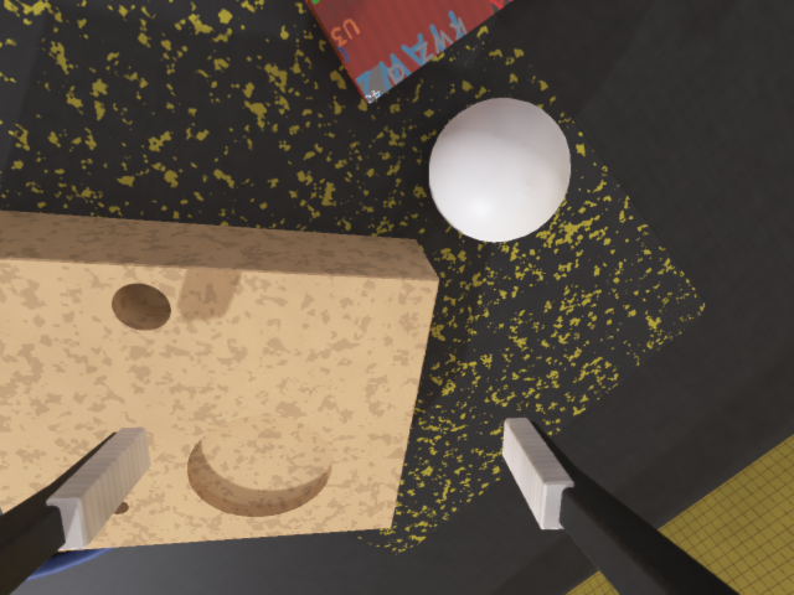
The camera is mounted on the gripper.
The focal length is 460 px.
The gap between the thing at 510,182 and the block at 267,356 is 14 mm.
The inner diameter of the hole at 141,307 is 15 mm.
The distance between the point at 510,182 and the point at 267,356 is 88 mm.
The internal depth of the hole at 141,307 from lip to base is 15 mm.
